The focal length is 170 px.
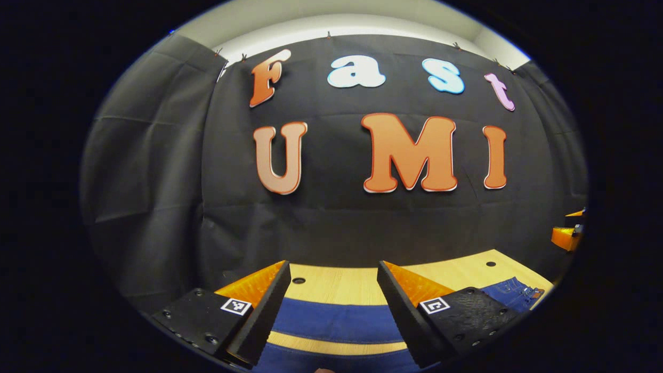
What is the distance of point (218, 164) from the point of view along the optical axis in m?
0.705

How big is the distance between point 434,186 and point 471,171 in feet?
0.572

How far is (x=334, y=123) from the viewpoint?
61.1 centimetres

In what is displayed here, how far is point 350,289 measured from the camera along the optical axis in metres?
0.567

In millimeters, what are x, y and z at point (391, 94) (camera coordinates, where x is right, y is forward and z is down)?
(231, 536, -404)

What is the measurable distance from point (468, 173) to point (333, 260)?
2.371ft

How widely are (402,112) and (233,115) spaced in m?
0.781

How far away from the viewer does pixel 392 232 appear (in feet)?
2.125

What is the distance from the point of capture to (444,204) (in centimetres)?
56.7

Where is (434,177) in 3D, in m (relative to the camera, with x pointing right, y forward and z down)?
(0.387, 0.557, -0.042)

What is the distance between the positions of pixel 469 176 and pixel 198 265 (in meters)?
1.317

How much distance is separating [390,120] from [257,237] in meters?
0.836

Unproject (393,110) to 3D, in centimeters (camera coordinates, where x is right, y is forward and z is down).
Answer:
(22.9, 54.9, -32.3)

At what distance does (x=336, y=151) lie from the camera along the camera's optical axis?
0.630m

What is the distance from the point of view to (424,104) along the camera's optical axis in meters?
0.512

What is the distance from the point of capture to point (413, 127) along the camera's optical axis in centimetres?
54.9

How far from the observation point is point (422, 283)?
0.082 metres

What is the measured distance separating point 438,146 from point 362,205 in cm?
39.8
